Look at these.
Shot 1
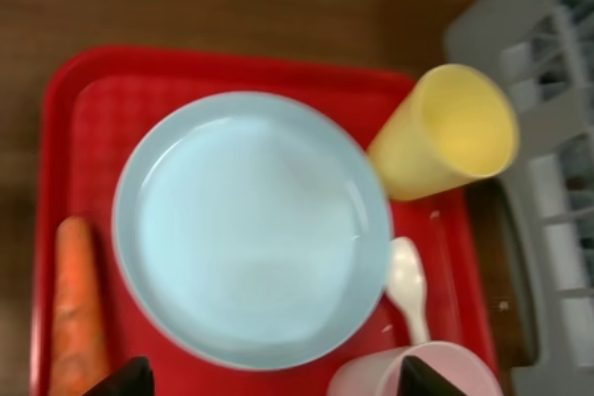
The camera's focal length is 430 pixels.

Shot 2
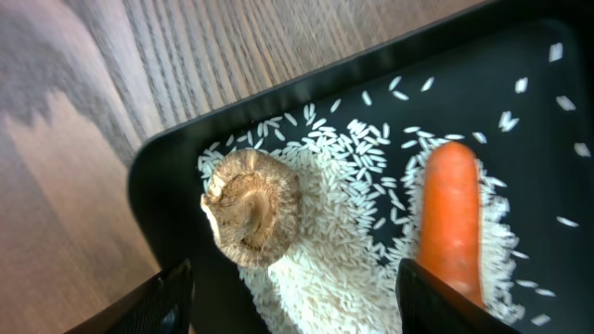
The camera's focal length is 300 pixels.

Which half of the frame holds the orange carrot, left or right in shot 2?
right
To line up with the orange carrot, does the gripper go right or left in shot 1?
left
